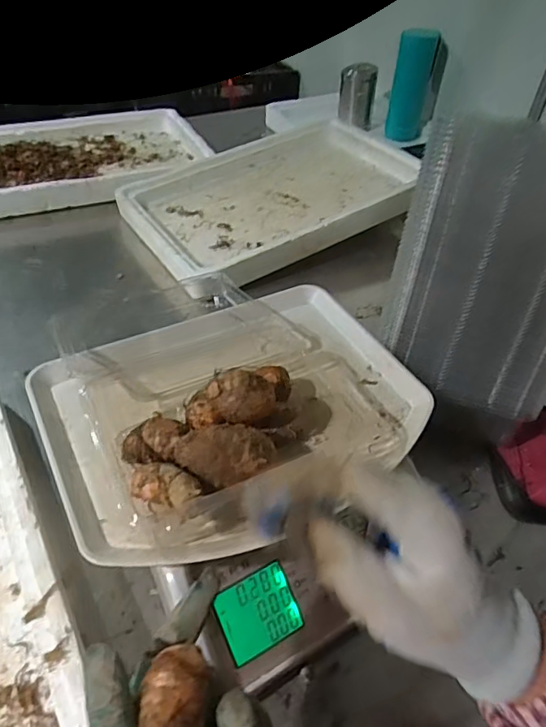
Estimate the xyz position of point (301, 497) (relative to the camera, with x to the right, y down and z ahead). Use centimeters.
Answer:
(1.3, 6.1, 23.2)

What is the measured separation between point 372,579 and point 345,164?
34.53 inches

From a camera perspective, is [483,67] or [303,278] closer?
[303,278]

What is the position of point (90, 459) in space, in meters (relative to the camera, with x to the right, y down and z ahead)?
(-0.138, 0.073, 0.384)

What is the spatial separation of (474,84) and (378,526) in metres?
1.177

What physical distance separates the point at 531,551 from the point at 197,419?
1.124 feet

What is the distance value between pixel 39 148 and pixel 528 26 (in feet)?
3.138

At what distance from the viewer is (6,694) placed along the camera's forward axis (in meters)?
0.352

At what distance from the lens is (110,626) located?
1.326 feet

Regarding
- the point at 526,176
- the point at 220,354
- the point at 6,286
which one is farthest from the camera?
the point at 6,286

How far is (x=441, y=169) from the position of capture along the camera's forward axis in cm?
42.1

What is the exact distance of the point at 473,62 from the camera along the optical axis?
110.5 cm

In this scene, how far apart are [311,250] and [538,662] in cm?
62.0

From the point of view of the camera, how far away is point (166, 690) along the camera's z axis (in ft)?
0.752

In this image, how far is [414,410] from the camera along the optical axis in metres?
0.434

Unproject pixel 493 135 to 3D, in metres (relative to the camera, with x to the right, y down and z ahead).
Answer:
(0.171, -0.176, 0.393)

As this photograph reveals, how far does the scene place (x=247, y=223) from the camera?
82.6cm

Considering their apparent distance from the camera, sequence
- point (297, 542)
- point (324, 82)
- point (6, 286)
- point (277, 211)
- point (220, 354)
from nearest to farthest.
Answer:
1. point (297, 542)
2. point (220, 354)
3. point (6, 286)
4. point (277, 211)
5. point (324, 82)

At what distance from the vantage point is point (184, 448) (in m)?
0.337

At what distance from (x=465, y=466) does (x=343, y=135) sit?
0.731 metres

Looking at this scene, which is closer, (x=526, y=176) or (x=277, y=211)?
(x=526, y=176)

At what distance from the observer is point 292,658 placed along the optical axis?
0.372 m
